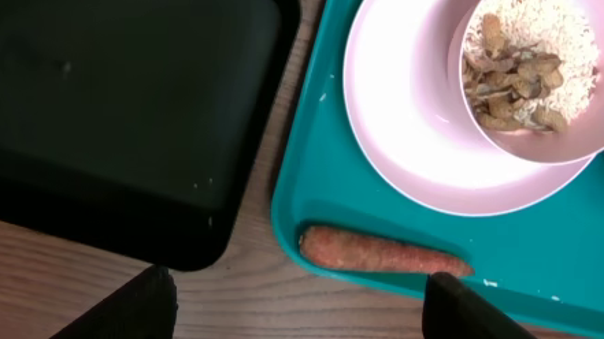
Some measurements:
How big is the sideways gap from the hand to the teal tray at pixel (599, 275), and which way, in mm? Digits only. Use signs: + is left. Answer: -224
Compute the lateral displacement of the carrot stick from the center of the fingertips. I need it in mm. Digits only. Positive means left. Answer: -23
Given the gripper's current pointing direction, how far ahead of the fingertips is the teal tray, in mm? Digits only. Answer: 180
